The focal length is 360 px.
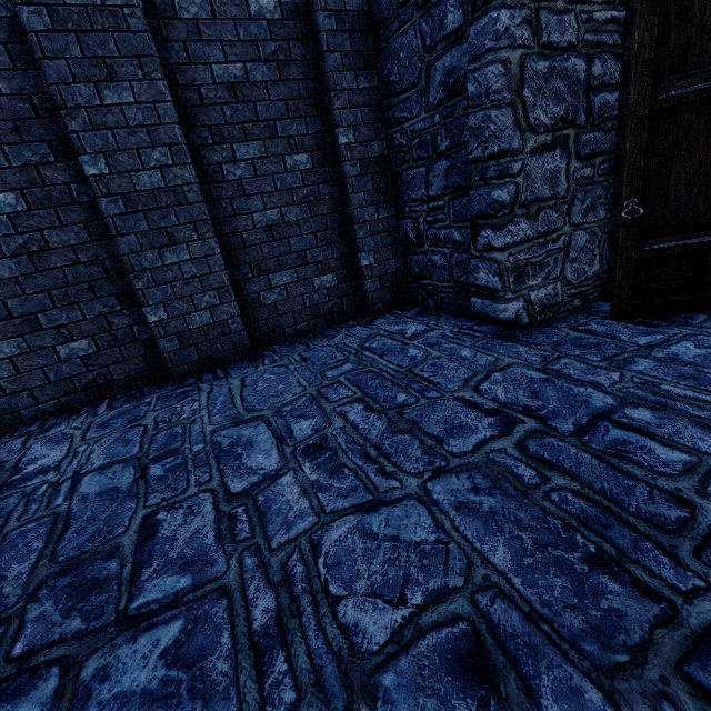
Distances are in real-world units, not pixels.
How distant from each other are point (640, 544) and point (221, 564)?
6.05 feet

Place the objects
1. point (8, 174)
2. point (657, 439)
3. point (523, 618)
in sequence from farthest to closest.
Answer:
1. point (8, 174)
2. point (657, 439)
3. point (523, 618)

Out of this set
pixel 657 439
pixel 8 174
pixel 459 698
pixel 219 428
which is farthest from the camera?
pixel 8 174

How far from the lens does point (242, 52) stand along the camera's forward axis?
388 centimetres

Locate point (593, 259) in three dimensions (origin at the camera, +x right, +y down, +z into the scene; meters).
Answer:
(2.56, -1.03, 3.82)

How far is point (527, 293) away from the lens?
351cm

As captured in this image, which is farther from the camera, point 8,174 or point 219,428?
point 8,174

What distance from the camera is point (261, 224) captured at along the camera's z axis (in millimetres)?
4414

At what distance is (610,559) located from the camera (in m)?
1.41

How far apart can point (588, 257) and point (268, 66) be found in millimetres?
4120

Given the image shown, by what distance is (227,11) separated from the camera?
3.74 metres

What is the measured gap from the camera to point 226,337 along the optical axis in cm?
438

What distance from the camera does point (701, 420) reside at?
2.01m

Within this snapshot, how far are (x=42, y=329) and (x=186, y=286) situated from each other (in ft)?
4.88

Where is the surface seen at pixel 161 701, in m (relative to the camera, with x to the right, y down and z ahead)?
(-0.68, 1.22, 1.25)

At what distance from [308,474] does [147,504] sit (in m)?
1.04

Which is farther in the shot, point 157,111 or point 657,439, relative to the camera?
point 157,111

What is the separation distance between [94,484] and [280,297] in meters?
2.91

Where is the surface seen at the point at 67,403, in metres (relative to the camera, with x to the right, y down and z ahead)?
(-3.24, 0.54, 4.00)

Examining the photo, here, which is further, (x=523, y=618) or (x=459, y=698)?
(x=523, y=618)

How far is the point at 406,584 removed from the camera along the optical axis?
1.47 metres

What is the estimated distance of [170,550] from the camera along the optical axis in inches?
73.8

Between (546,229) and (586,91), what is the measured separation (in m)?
1.20
